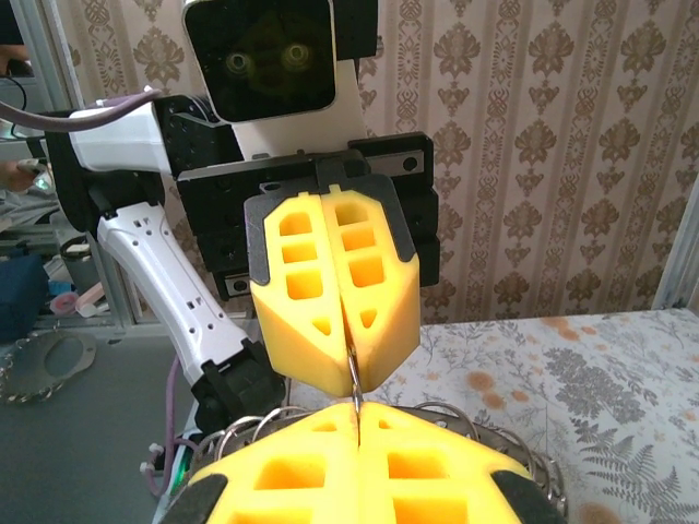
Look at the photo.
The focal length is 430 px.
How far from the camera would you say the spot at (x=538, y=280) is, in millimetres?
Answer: Somewhere near 799 millimetres.
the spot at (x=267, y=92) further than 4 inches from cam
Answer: yes
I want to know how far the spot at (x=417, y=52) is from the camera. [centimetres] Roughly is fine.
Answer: 61 centimetres or so.
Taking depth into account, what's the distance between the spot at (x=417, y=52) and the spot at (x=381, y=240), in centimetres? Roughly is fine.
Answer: About 57 centimetres apart.
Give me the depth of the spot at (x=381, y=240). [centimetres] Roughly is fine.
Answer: Maybe 13 centimetres.
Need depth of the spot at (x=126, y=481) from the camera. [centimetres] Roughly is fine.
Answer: It's about 47 centimetres away.
